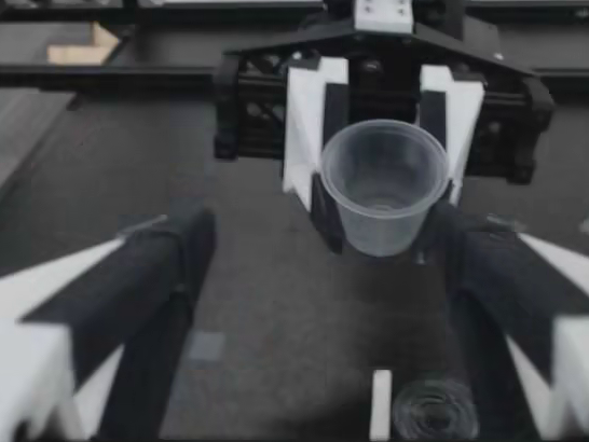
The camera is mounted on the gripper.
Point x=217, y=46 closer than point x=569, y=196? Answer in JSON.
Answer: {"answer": false}
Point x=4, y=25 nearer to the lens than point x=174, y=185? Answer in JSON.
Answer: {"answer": false}
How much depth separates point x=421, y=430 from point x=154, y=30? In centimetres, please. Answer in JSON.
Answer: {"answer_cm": 48.0}
